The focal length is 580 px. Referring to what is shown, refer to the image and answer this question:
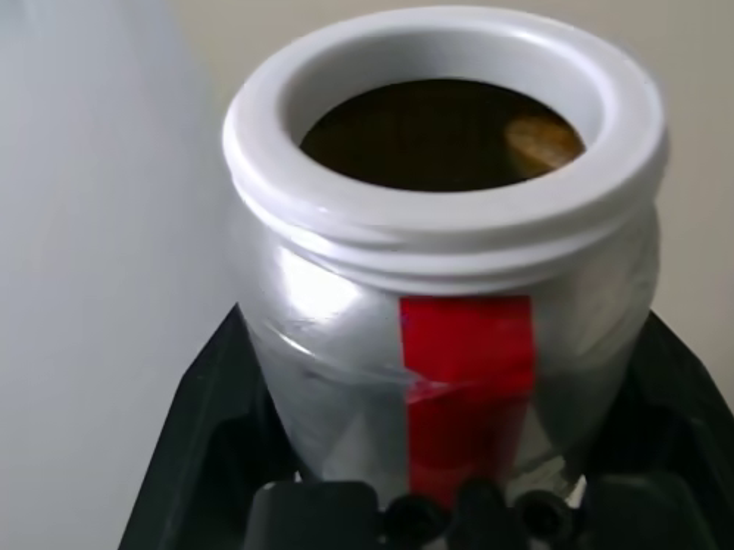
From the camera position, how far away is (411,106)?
8.8 centimetres

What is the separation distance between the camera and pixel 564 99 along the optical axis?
0.256ft

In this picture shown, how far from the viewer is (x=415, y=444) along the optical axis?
0.070m

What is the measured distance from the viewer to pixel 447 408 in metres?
0.064

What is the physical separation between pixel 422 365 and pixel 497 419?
12 millimetres

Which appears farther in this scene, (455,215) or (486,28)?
(486,28)

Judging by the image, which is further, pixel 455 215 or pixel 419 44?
pixel 419 44

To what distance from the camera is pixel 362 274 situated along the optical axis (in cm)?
6.2

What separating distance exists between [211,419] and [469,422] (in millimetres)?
36

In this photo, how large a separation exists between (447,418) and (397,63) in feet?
0.168

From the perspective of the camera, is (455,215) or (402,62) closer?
(455,215)

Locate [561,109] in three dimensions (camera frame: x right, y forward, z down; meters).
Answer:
(0.027, 0.079, -0.023)

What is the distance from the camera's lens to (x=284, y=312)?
0.069 m

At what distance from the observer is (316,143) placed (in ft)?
0.283

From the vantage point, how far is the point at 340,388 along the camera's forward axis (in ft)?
0.224

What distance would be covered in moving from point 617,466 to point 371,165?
0.060 meters

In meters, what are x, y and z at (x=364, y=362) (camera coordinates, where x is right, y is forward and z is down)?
(0.000, 0.065, 0.010)

